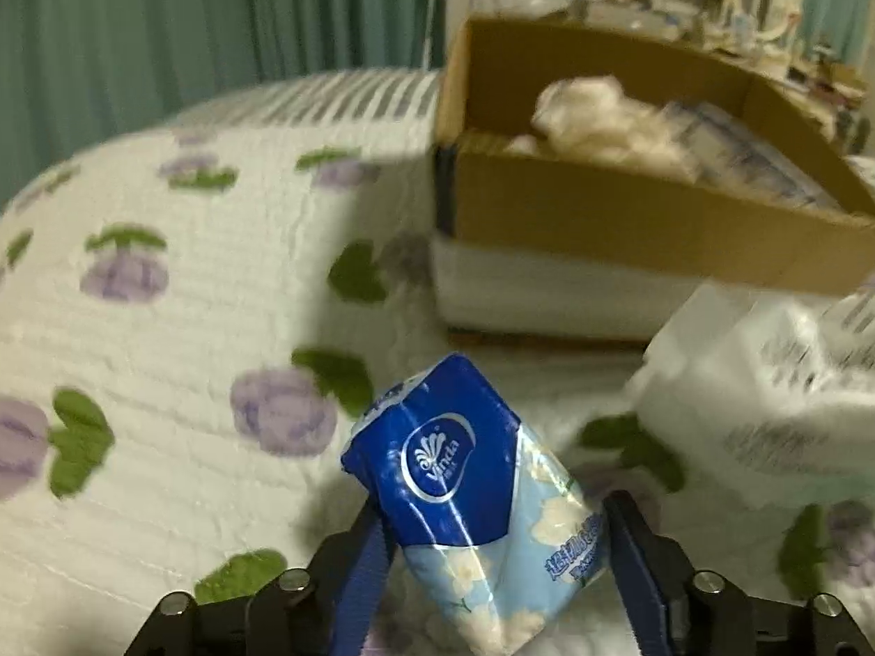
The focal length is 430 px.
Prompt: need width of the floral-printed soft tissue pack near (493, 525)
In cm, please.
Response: 4.4 cm.

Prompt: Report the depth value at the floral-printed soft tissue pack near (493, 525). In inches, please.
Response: 4.0 in.

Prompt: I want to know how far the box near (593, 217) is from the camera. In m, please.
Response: 0.145 m.

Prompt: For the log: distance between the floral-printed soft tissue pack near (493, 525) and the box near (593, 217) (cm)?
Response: 11.1 cm.

